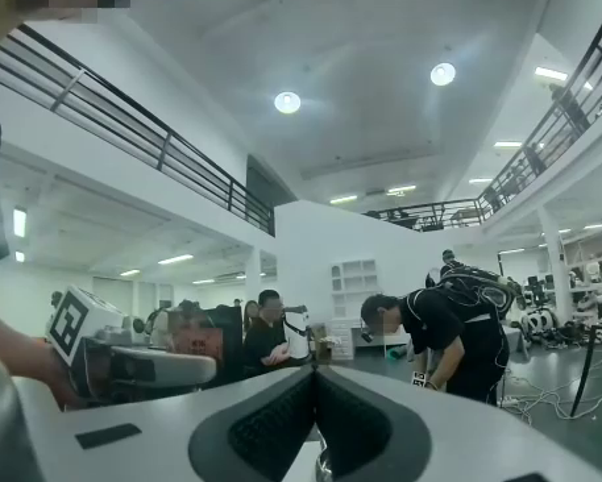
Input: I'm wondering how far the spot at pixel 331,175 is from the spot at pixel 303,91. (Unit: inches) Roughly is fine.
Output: 135 in
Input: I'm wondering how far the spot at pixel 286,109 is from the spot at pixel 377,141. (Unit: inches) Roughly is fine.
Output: 129 in
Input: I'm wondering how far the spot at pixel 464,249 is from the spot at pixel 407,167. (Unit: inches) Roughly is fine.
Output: 150 in
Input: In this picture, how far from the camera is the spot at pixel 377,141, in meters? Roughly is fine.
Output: 5.94 m
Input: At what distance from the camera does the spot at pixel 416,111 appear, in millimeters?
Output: 4829 mm
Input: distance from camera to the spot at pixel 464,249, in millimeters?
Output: 5086 mm
